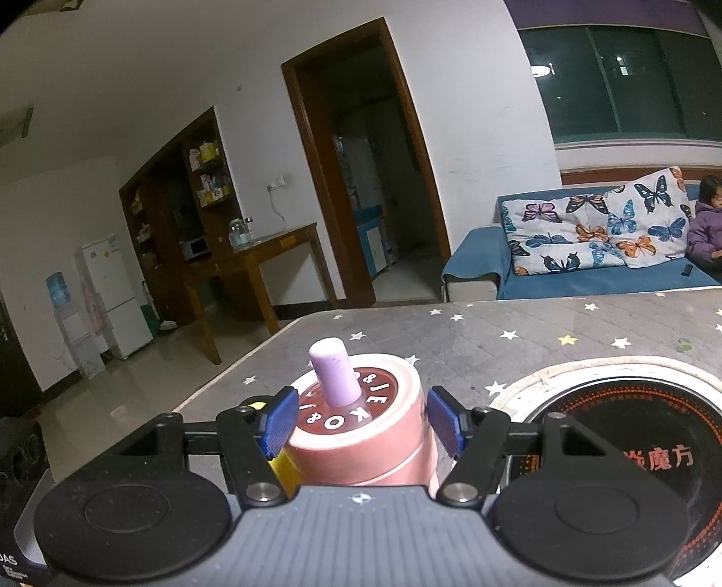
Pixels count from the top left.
> Distance from camera to the surface at (133, 253): does it exceed 8 meters? Return a boolean.
false
> does the surface at (159, 389) sit further than 5 meters away from the lens
Return a boolean.
false
> The surface at (428, 30) and the surface at (158, 79): which of them is farther from the lens?
the surface at (158, 79)
> From the camera, how far is the surface at (331, 65)?
2.17 meters
> What's the distance to the surface at (490, 352) from the camera position?
0.41 meters
> In this picture, how far from the camera is the surface at (531, 127)?
1.58 meters
> Measure the straight-line distance from the surface at (531, 127) to the surface at (490, 352).
1.85 meters
> Measure how far the surface at (331, 65) and the surface at (159, 389) are from each other.
3.01 meters
